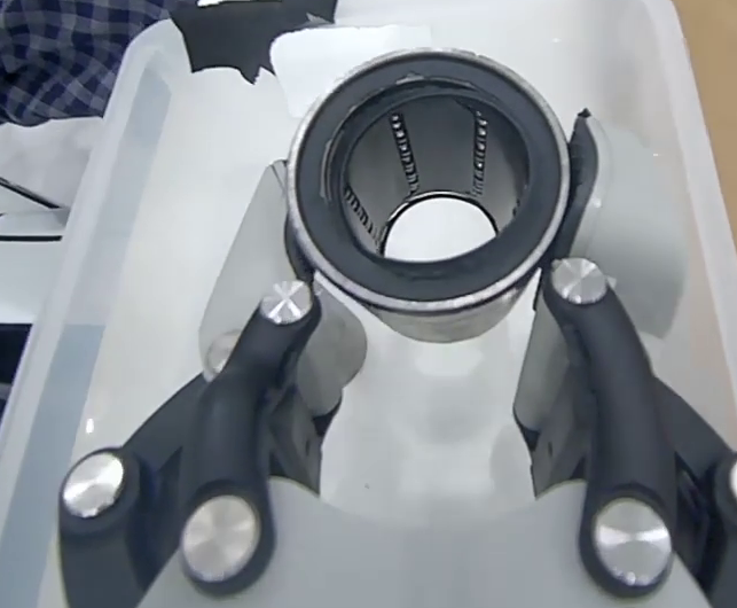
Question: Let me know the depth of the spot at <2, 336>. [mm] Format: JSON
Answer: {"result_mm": 594}

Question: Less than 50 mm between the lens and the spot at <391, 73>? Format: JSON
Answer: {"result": false}

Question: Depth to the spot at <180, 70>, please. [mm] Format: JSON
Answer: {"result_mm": 218}

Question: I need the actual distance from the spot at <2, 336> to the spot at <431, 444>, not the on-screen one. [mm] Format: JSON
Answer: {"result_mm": 522}

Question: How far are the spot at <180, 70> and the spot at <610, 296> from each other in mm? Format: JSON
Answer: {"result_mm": 198}

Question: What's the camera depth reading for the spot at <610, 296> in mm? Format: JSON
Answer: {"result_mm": 86}

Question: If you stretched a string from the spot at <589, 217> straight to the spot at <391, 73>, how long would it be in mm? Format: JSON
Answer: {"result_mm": 49}

